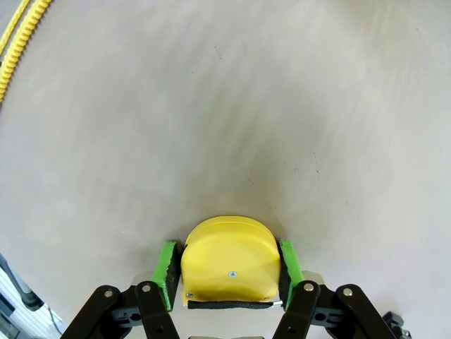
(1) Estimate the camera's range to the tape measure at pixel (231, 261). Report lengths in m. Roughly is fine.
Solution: 0.12 m
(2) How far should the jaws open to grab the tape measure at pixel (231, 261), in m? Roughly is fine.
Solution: 0.05 m
